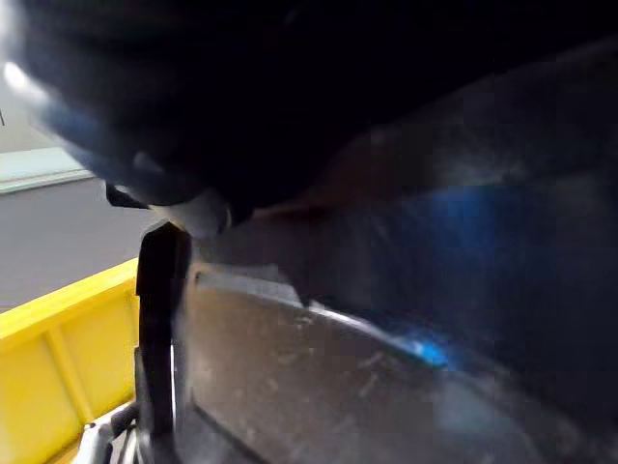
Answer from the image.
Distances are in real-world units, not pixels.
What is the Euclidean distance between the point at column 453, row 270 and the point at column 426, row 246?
9 millimeters
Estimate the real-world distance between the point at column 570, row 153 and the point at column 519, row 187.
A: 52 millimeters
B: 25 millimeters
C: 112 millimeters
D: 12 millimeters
D
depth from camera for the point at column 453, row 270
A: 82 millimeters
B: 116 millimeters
A
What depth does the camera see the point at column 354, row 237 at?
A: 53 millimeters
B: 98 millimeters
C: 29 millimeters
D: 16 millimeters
B
